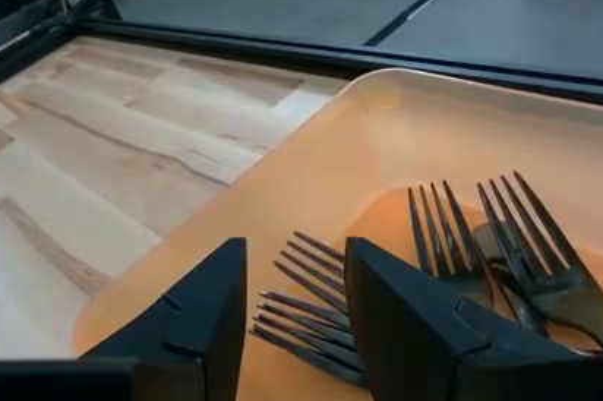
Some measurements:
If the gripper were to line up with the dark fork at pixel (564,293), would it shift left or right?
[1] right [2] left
1

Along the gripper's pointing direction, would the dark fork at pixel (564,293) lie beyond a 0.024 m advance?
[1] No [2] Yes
2

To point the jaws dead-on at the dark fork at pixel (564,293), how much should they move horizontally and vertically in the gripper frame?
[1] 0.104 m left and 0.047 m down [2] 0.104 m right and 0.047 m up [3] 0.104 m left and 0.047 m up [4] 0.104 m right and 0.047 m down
4

